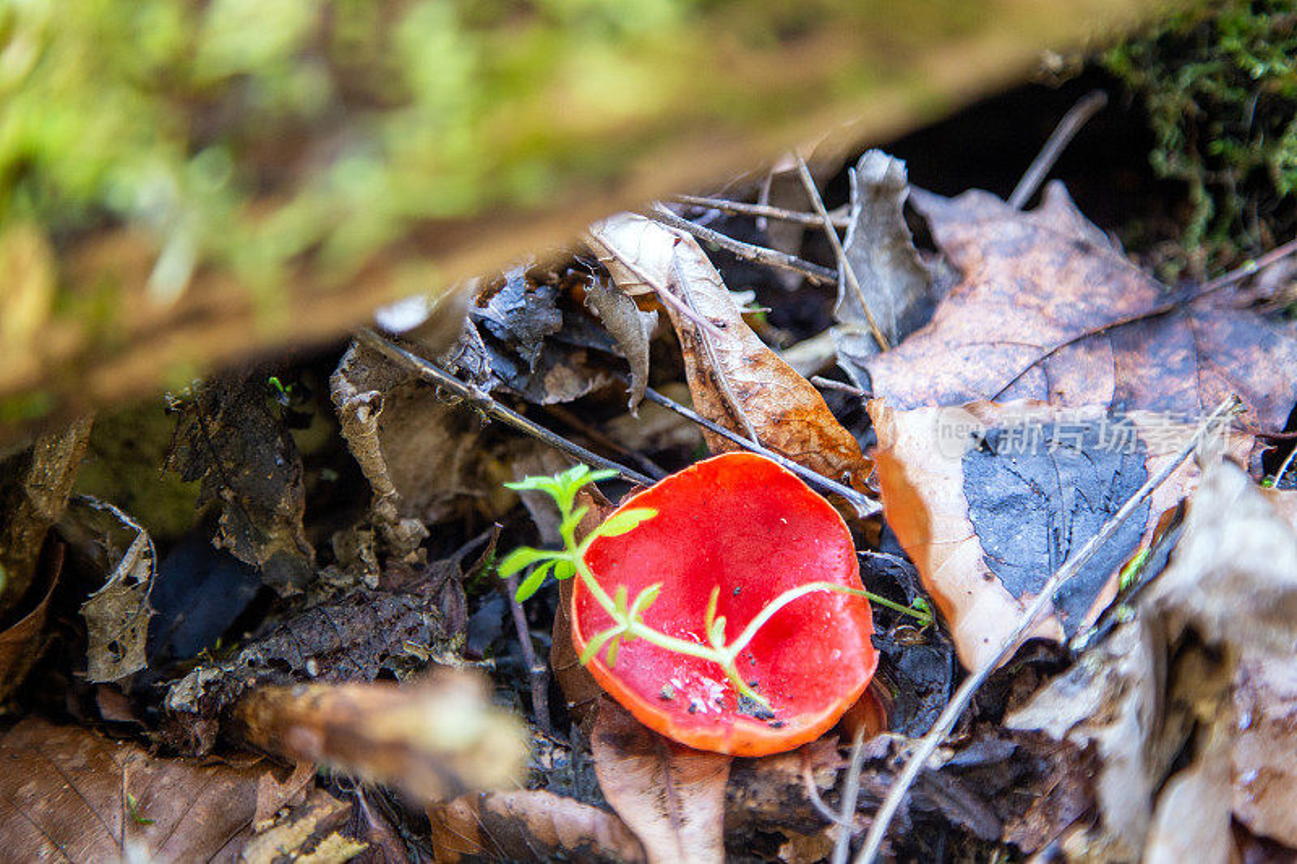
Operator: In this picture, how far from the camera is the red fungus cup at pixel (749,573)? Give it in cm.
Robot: 17.2 centimeters
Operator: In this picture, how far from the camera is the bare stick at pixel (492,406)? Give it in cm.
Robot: 17.3 centimeters
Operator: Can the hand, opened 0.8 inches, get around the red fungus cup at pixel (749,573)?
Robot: No
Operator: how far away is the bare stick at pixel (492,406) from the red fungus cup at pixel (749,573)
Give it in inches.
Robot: 1.7 inches
